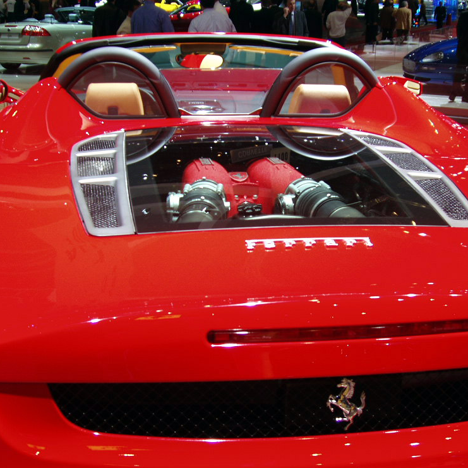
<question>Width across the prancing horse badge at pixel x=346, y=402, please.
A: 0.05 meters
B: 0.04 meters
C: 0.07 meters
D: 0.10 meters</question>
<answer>A</answer>
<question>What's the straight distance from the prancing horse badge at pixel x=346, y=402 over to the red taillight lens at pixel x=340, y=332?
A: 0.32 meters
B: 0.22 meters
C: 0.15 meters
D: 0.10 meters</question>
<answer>D</answer>
